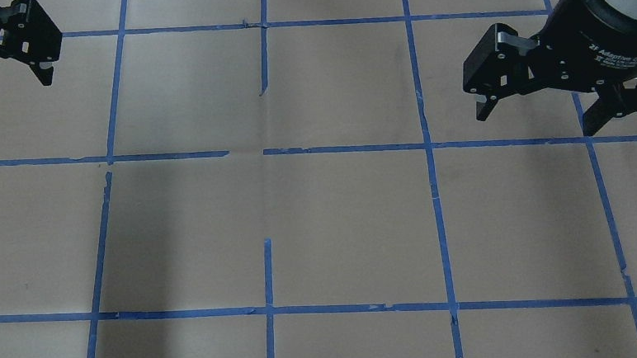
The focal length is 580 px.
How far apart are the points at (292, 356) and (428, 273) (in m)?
0.220
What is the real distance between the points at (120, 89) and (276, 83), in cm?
25.6
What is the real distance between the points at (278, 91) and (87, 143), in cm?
31.2
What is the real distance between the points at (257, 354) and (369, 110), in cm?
40.4
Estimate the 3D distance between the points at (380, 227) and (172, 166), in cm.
32.3
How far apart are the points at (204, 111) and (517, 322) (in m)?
0.541
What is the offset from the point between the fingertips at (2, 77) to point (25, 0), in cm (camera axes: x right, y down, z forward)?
5.8, -4.9, -9.1
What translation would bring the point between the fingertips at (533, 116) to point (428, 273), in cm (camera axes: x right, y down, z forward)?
-0.7, 19.5, 28.4
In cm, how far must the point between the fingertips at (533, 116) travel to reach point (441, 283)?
34.6
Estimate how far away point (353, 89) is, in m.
0.917
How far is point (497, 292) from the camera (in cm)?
77.5
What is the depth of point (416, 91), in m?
0.909
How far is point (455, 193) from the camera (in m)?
0.837
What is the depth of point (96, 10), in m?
1.018
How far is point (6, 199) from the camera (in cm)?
87.5
